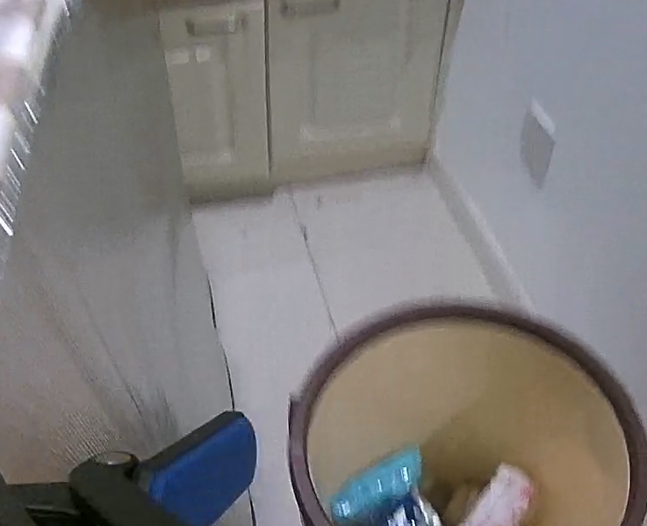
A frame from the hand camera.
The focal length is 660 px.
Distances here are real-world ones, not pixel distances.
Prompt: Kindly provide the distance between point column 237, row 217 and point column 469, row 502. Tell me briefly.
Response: My estimate is 88.4cm.

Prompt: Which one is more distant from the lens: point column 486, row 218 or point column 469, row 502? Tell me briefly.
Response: The farther one is point column 486, row 218.

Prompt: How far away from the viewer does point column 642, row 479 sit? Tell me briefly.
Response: About 39.0cm from the camera.

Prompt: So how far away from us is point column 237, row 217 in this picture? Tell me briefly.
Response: That's 134.0cm.

